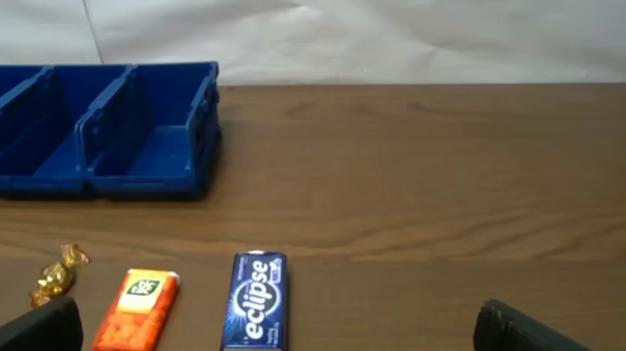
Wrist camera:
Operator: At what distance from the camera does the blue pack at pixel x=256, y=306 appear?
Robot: Approx. 26.5 cm
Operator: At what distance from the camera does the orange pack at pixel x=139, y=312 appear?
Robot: Approx. 26.8 cm
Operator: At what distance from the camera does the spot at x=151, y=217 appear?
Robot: Approx. 36.8 cm
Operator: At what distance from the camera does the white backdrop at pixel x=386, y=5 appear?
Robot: Approx. 54.7 cm
